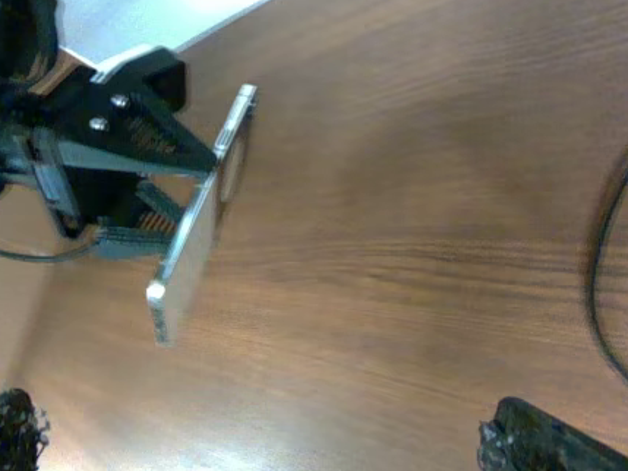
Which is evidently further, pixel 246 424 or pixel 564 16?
pixel 246 424

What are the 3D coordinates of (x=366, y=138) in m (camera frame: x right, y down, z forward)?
(0.048, -0.090, 0.450)

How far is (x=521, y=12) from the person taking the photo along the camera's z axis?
1.272 ft

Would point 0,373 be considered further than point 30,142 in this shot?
Yes

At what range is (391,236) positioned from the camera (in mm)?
388

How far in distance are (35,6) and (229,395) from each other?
34.8cm

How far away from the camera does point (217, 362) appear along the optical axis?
1.537 ft

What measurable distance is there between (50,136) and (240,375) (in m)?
0.290

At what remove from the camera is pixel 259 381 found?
42.2 centimetres

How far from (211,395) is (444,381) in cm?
24.0

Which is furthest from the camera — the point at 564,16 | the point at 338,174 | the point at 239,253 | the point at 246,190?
the point at 246,190

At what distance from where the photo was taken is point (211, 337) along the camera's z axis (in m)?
0.490

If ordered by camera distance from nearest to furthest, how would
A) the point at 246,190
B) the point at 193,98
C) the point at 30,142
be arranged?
the point at 30,142 → the point at 246,190 → the point at 193,98

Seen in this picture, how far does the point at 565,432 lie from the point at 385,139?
0.372 meters

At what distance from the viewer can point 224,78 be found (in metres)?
0.687

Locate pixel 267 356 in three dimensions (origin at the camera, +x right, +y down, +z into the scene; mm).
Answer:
(-43, 110, 428)

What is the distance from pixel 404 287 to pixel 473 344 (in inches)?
2.65

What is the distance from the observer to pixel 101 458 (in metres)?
0.541

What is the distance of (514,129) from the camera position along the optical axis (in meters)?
0.354

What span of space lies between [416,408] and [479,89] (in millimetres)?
246

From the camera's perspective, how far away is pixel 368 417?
34.2 centimetres

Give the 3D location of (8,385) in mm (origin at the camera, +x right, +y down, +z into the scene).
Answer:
(-579, 285, 837)

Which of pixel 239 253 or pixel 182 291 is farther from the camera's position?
pixel 239 253
